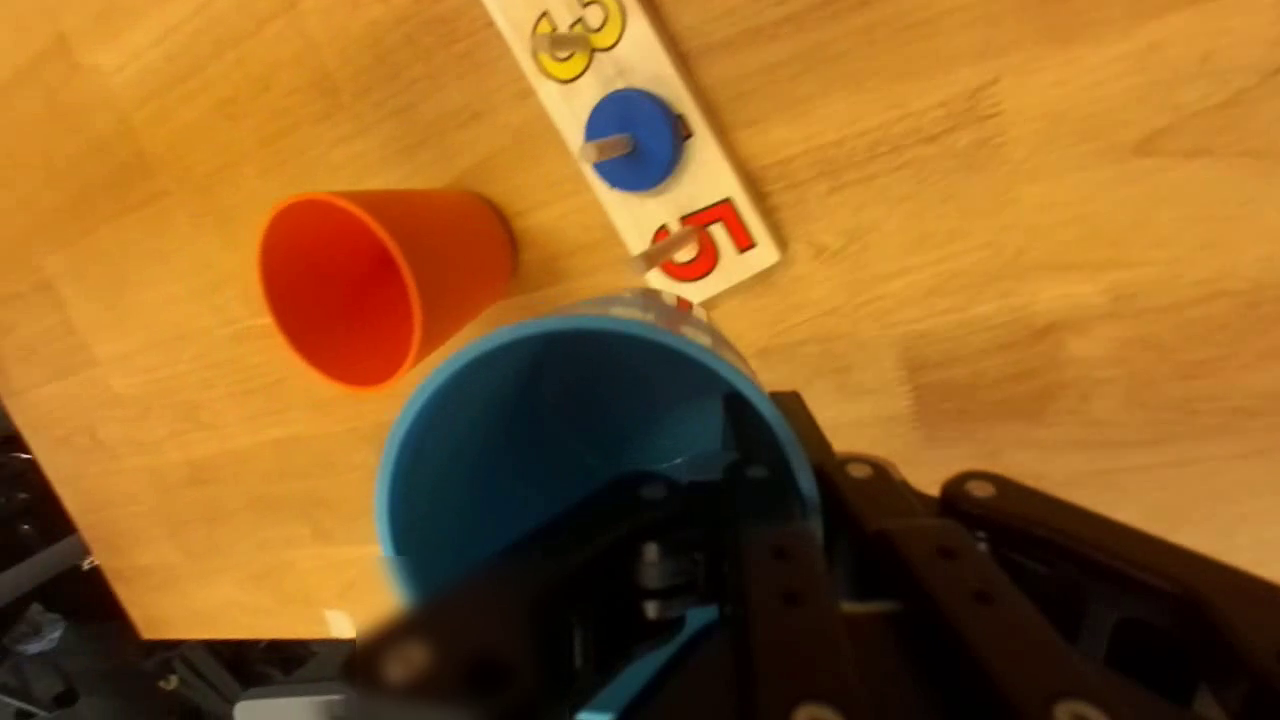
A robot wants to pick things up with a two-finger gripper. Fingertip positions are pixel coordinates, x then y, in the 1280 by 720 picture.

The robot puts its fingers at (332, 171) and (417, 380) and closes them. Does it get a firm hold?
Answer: Yes

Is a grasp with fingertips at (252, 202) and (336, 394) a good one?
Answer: No

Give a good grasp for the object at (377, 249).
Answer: [[340, 167], [435, 377]]

